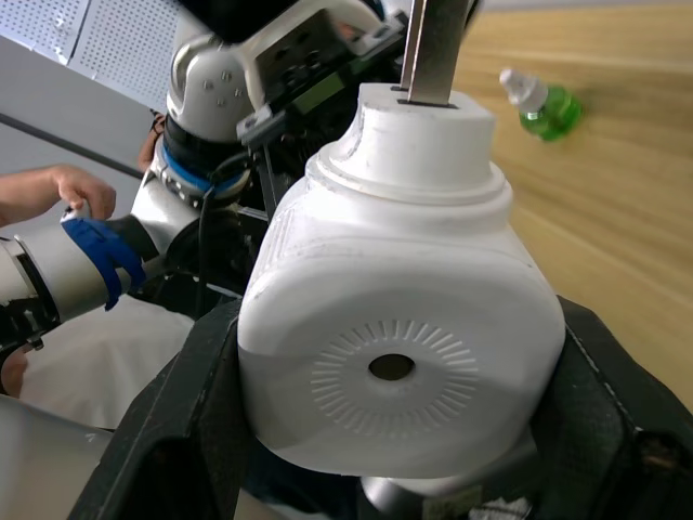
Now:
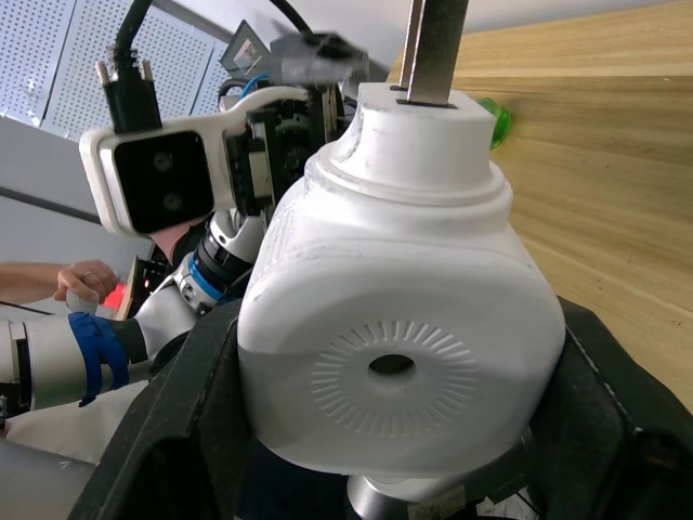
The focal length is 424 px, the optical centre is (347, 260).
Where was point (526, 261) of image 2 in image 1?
on the gripper
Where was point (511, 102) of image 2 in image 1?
[585, 91]
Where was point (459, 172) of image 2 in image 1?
on the gripper
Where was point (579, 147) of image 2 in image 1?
[659, 150]
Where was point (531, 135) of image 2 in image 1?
[602, 131]
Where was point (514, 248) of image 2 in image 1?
on the gripper
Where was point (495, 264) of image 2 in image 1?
on the gripper
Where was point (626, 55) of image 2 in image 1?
out of view
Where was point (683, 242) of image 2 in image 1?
out of view
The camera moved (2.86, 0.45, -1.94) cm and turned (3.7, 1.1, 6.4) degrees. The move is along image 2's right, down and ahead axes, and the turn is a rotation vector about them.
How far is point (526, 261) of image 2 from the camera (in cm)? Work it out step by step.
In image 1: it moves with the camera, so can't triangulate
Depth ≈ 6.9 cm
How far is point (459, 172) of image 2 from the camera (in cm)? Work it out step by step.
In image 1: it moves with the camera, so can't triangulate
Depth ≈ 6.6 cm
